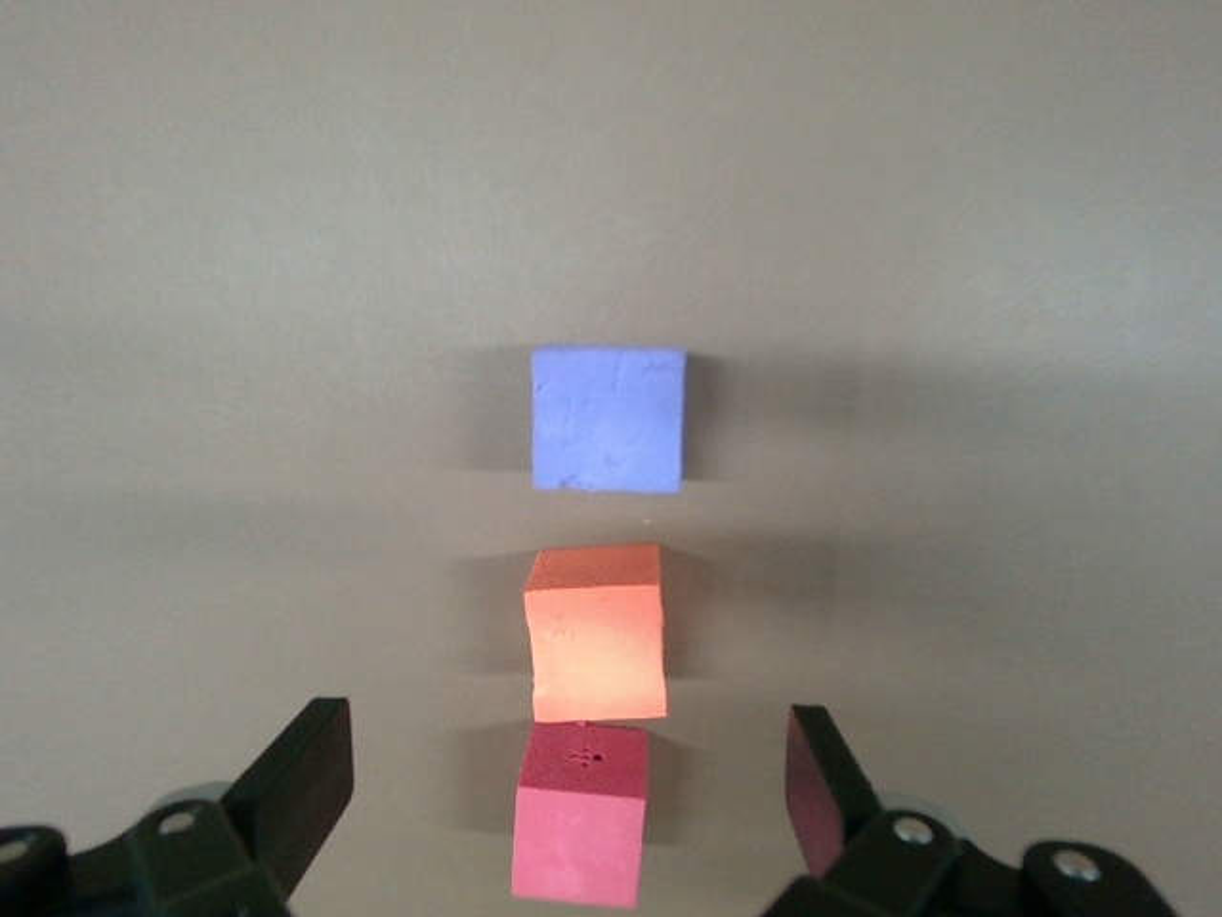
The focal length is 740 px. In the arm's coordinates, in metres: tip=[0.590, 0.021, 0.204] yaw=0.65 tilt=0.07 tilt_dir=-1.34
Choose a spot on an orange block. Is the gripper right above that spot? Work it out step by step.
Orange block: pixel (592, 597)
Where the gripper would land: (608, 528)
Gap right in the picture ≈ -0.005 m
Gap up in the picture ≈ -0.018 m
Picture right, in the arm's axes = (cos(yaw), sin(yaw)) = (cos(0.65), sin(0.65)) = (0.796, 0.605)
Picture up, in the arm's axes = (-sin(yaw), cos(yaw)) = (-0.605, 0.796)
Move = gap right * picture right + gap up * picture up = -0.005 * (0.796, 0.605) + (-0.018) * (-0.605, 0.796) = (0.007, -0.017) m
New position = tip + move = (0.590, 0.021) + (0.007, -0.017) = (0.597, 0.004) m
Distance to move = sqrt(0.007^2 + (-0.017)^2) = 0.018 m
Lined up (within 0.02 m)? 0.018 < 0.02, so yes
